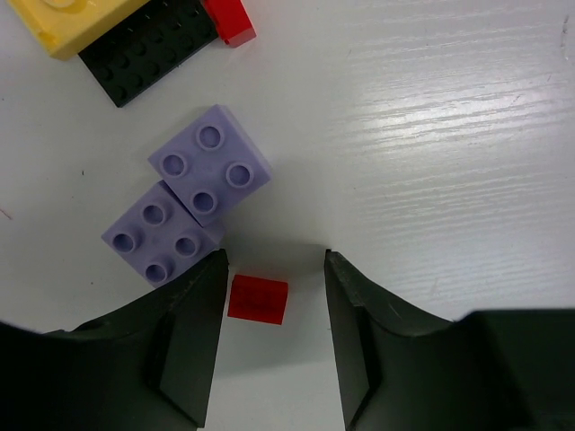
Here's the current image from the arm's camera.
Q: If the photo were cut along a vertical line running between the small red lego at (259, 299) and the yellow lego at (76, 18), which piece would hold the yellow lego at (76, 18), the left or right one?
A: left
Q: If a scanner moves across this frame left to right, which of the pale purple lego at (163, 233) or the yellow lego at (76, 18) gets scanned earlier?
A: the yellow lego
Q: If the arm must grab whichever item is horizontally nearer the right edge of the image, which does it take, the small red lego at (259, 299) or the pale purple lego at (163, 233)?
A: the small red lego
